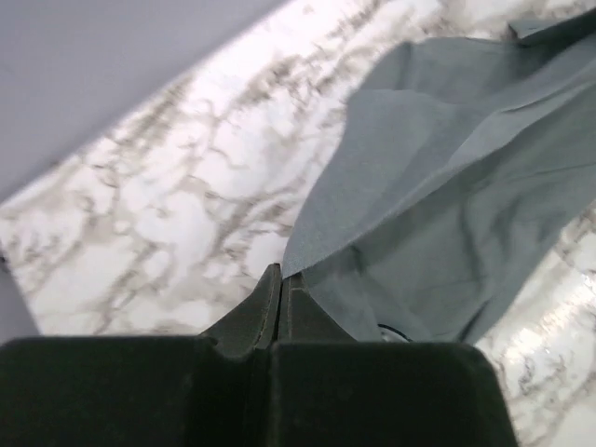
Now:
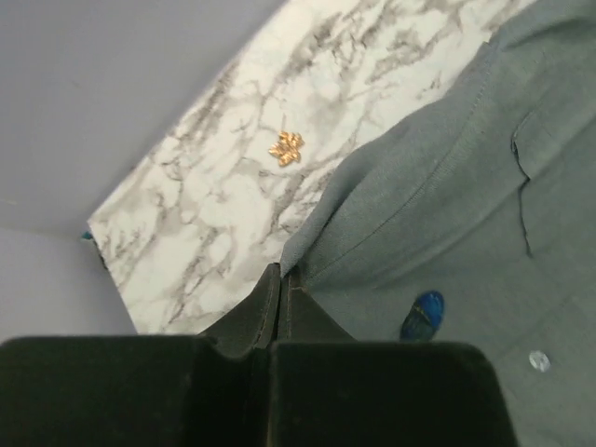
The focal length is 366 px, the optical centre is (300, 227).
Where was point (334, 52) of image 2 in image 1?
[291, 92]
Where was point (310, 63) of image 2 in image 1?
[267, 97]
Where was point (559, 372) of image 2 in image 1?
hidden
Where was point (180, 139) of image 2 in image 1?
[118, 143]
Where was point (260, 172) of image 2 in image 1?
[207, 193]
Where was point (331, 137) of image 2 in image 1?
[282, 171]
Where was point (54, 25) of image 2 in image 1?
out of view
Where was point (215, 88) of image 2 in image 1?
[165, 97]
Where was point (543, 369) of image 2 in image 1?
hidden
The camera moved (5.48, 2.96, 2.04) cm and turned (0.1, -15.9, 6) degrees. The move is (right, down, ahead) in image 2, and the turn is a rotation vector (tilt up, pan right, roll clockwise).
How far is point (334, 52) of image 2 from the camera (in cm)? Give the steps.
Same point in image 1: (291, 92)
Lens distortion: small
Corrected for the turn = (291, 92) rotated by (-0.1, 15.9, -6) degrees = (380, 85)
Disparity in x = 380 - 334 = 46 px
Pixels from centre = 380 - 300 = 80 px
Depth = (focal length × move right - pixels from centre × move ahead) / disparity = (366 × 5.48 - 80 × 2.04) / 46 = (2005.68 - 163.2) / 46 = 1842.48 / 46 = 40.1 cm
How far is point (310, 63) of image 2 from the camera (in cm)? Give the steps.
Same point in image 1: (267, 97)
Lens distortion: small
Corrected for the turn = (267, 97) rotated by (-0.1, 15.9, -6) degrees = (356, 95)
Disparity in x = 356 - 310 = 46 px
Pixels from centre = 356 - 300 = 56 px
Depth = (focal length × move right - pixels from centre × move ahead) / disparity = (366 × 5.48 - 56 × 2.04) / 46 = (2005.68 - 114.24) / 46 = 1891.44 / 46 = 41.1 cm
